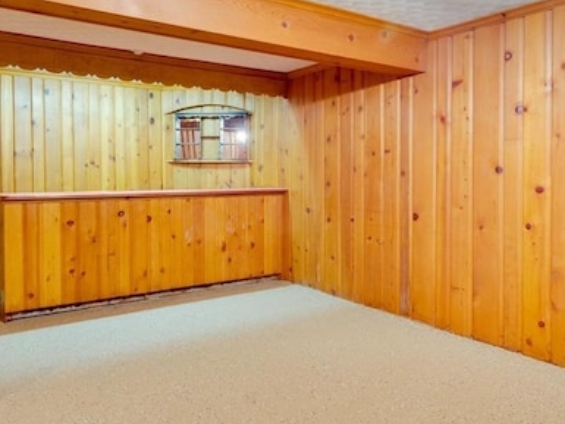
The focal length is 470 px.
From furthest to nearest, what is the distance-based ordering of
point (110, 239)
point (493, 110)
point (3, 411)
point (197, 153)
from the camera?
point (197, 153), point (110, 239), point (493, 110), point (3, 411)

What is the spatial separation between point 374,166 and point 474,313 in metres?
1.23

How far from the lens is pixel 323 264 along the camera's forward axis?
426 centimetres

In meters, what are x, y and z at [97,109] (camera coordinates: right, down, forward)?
(-1.85, -1.03, 4.53)

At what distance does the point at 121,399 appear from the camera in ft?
7.37

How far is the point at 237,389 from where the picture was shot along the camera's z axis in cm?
239

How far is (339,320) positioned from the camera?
348cm

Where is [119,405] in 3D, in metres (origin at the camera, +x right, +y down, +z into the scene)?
(-0.75, 0.88, 2.19)

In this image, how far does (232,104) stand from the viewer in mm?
5094

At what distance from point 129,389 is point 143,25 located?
177cm

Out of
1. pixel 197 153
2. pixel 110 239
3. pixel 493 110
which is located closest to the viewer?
pixel 493 110

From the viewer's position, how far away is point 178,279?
160 inches

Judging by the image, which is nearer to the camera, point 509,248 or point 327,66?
point 509,248

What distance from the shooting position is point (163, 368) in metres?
2.60

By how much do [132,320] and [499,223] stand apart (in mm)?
2525

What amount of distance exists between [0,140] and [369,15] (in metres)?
3.35

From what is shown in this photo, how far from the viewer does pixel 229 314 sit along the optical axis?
3573mm

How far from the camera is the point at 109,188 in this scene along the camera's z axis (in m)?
4.66

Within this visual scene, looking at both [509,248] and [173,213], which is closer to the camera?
[509,248]

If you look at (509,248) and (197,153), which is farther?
(197,153)

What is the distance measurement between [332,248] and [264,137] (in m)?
1.44

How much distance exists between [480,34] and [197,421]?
269cm

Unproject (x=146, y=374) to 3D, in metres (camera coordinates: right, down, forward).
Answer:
(-0.72, 0.85, 2.52)
